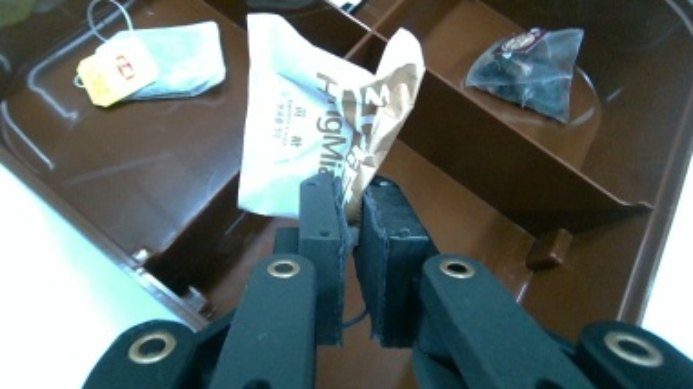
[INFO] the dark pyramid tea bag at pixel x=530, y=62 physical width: 0.049 metres
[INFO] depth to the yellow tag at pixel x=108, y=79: 0.180 metres
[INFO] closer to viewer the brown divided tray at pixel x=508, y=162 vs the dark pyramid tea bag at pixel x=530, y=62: the brown divided tray
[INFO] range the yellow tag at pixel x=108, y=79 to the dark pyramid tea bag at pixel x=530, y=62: 0.208 metres
